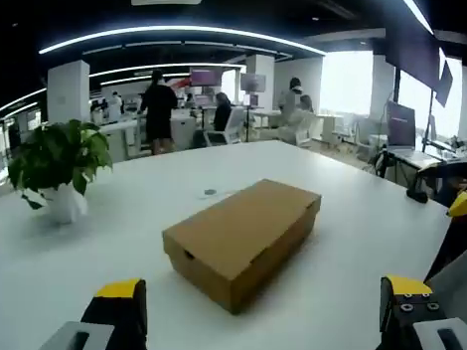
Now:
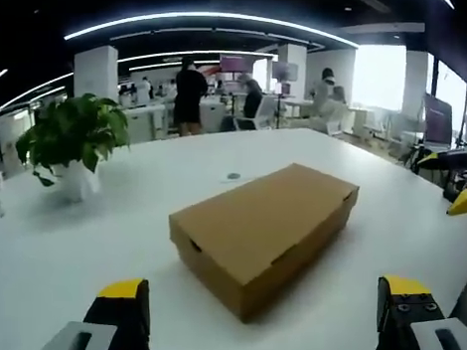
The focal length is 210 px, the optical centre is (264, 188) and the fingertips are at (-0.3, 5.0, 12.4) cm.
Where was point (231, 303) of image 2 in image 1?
[220, 299]
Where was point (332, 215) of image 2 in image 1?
[297, 221]
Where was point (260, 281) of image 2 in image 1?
[244, 277]
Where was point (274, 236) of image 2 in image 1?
[251, 241]
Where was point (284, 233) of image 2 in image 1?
[258, 238]
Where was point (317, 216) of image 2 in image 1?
[284, 223]
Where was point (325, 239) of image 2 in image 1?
[294, 241]
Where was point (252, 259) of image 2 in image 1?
[236, 259]
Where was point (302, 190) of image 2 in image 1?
[272, 203]
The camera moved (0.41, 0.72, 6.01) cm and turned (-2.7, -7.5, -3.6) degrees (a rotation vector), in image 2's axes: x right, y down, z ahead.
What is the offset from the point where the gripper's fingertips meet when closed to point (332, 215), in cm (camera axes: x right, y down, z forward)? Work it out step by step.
In image 1: (297, 221)
Lens distortion: small
Corrected for the turn = (297, 221) rotated by (2.7, 7.5, 3.6) degrees = (324, 215)
Shift in x = 324 - 332 = -8 px, too small to triangulate
Depth by eye ≈ 29.9 cm
Right of the camera ≈ 10.1 cm
Down from the camera ≈ 4.0 cm
From the fingertips = (right, down, depth) - fingertips = (10.1, 4.0, 29.9) - (-0.3, 5.0, 12.4) = (10.4, -1.0, 17.5) cm
Would the fingertips close on that exact spot? no
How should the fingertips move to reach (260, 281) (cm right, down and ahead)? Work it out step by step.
In image 1: (244, 277)
Lens distortion: small
Corrected for the turn = (244, 277) rotated by (2.7, 7.5, 3.6) degrees = (267, 265)
Shift in y = 265 - 281 = -16 px
Pixels from centre = 265 - 188 = 77 px
Depth = (focal length * move down - pixels from centre * move ahead) / shift = (210 * 0.72 - 77 * 6.01) / (-16) = (151.2 - 462.77) / (-16) = -311.57 / (-16) = 19.5 cm
Right of the camera ≈ -0.3 cm
Down from the camera ≈ 9.3 cm
From the fingertips = (right, down, depth) - fingertips = (-0.3, 9.3, 19.5) - (-0.3, 5.0, 12.4) = (0.0, 4.3, 7.1) cm
Would the fingertips close on that exact spot? no
